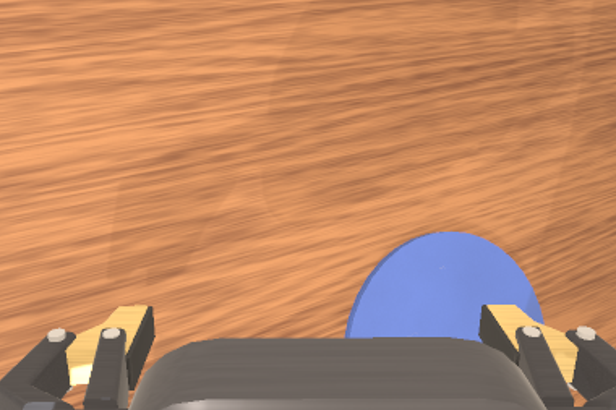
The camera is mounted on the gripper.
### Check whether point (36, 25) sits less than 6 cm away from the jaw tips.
No.

